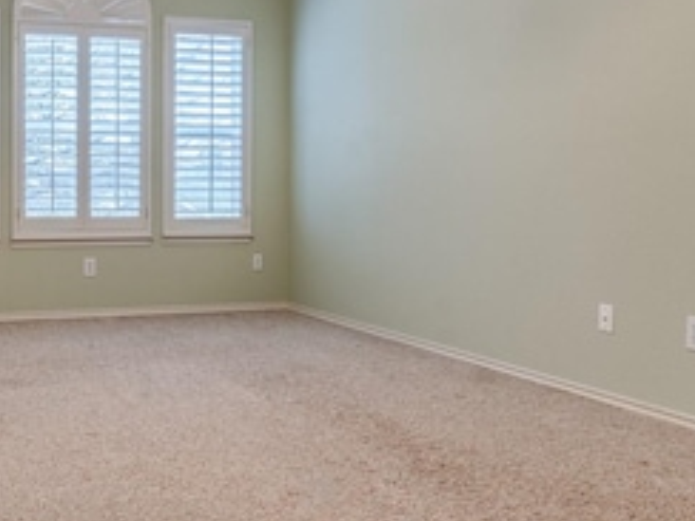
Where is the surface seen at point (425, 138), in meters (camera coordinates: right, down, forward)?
(0.38, -0.67, 4.67)

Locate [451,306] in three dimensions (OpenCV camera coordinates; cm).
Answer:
(48, 22, 455)

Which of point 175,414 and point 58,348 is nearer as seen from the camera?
point 175,414

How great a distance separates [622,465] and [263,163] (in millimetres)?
3511

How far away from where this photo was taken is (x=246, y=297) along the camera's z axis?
5.89 metres

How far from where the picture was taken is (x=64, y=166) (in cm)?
515

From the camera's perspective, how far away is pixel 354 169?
527cm

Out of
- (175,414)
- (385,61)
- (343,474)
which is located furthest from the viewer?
(385,61)

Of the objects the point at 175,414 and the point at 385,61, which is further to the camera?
the point at 385,61

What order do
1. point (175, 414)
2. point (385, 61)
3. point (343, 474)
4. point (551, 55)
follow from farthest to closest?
point (385, 61) → point (551, 55) → point (175, 414) → point (343, 474)

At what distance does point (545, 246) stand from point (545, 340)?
0.41 metres

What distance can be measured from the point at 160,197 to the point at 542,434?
3.14 m

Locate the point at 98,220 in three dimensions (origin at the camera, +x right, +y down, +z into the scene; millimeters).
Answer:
(-1647, -262, 5291)

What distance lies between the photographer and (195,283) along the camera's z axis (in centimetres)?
568

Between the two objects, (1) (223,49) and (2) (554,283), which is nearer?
(2) (554,283)

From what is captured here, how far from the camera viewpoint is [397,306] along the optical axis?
494cm

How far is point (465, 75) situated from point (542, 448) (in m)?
2.05

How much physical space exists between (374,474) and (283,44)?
154 inches

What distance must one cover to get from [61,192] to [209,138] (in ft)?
3.63

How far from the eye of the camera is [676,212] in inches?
137

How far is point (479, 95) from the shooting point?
431 centimetres

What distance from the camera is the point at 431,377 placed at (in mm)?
4030

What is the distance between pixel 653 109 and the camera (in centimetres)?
352
